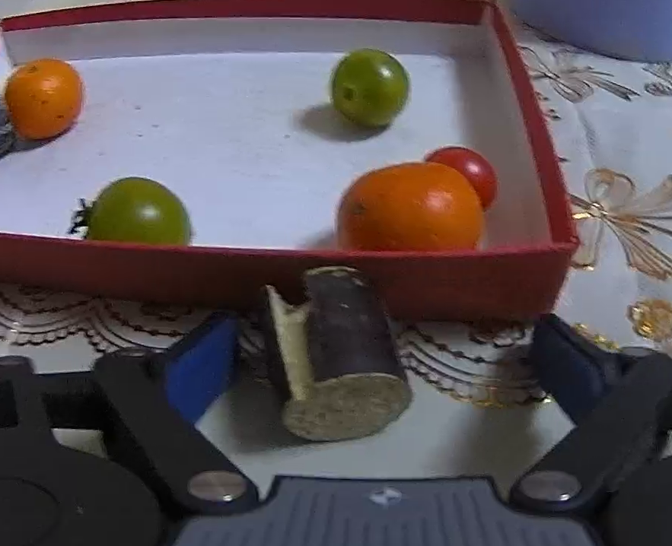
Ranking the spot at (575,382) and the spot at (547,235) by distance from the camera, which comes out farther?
The spot at (547,235).
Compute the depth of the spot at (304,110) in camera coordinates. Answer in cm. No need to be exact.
Around 26 cm.
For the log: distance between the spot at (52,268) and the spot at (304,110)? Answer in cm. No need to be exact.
Around 14 cm.
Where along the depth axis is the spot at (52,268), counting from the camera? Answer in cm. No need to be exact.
Around 17 cm.
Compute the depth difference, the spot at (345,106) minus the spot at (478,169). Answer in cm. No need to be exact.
Around 5 cm.
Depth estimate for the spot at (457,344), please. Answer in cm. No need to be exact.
Around 16 cm.
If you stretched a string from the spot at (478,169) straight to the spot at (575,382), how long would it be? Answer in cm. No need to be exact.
Around 10 cm.
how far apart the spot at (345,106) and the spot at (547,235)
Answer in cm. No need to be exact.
Around 11 cm.
